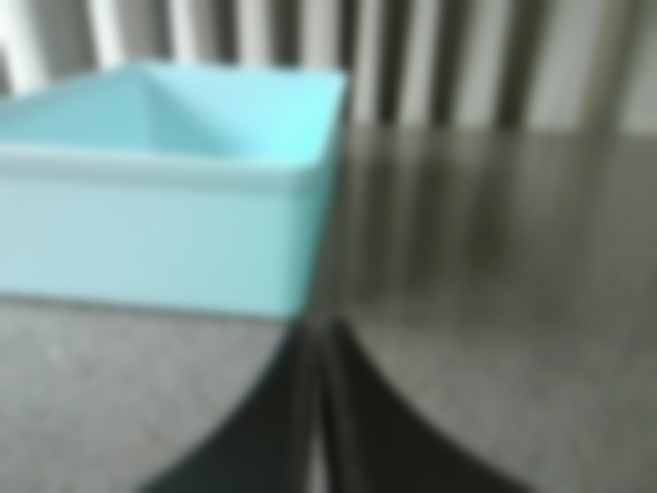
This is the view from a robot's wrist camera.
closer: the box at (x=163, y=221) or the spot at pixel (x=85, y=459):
the spot at pixel (x=85, y=459)
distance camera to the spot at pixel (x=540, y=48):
705 millimeters
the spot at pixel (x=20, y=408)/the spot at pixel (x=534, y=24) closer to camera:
the spot at pixel (x=20, y=408)
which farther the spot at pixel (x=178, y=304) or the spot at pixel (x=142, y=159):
the spot at pixel (x=178, y=304)
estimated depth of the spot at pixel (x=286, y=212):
270 millimeters
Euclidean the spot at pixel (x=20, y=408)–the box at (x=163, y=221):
111 millimeters
